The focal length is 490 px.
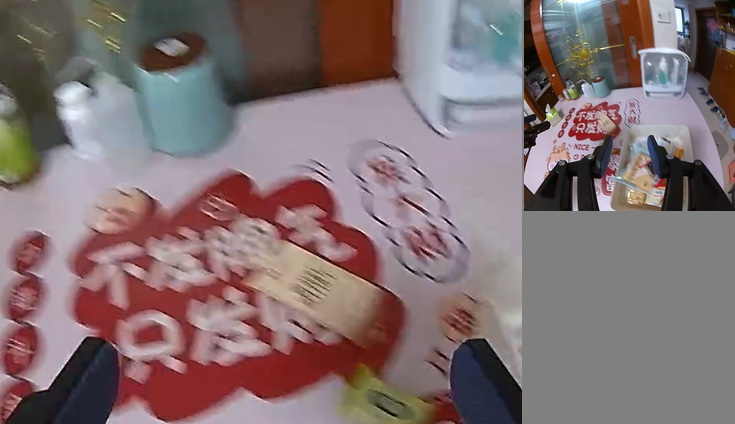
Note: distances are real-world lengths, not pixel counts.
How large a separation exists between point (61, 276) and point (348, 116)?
0.428 metres

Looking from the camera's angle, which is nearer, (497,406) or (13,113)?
(497,406)

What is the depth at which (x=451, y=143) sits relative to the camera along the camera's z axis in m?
0.599

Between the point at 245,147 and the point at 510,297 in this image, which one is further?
the point at 245,147

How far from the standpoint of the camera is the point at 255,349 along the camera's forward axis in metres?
0.431

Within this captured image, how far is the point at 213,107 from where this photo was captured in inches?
23.74

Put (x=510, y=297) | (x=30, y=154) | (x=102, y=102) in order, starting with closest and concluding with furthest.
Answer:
(x=510, y=297) → (x=102, y=102) → (x=30, y=154)

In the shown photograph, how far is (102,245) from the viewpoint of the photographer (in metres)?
0.538

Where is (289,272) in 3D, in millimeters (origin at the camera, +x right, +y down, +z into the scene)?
(27, 59, 471)

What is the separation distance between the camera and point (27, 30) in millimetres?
584

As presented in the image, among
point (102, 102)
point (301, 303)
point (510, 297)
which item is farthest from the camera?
point (102, 102)

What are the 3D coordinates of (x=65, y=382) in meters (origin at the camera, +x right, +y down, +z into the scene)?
(-0.041, 0.036, 0.092)

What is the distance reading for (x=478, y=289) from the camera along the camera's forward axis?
1.462ft

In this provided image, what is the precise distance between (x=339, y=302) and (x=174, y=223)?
216 mm

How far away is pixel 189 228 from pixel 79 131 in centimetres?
21.6

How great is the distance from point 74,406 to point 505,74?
57.7cm

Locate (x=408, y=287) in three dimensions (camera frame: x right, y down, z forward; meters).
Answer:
(0.144, 0.074, 0.458)

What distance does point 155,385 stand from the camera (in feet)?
1.355

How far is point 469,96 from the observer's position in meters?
0.537

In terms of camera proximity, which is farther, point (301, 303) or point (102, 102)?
point (102, 102)

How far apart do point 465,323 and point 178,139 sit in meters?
0.406

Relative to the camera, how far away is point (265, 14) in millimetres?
657

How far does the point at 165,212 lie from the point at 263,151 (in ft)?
0.498
